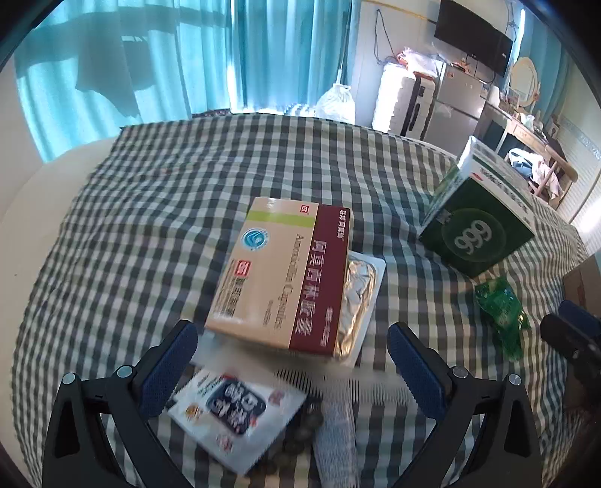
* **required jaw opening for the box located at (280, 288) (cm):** 7
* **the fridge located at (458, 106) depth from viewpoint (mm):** 975
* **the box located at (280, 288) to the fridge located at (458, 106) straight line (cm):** 172
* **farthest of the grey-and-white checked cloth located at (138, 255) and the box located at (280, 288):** grey-and-white checked cloth
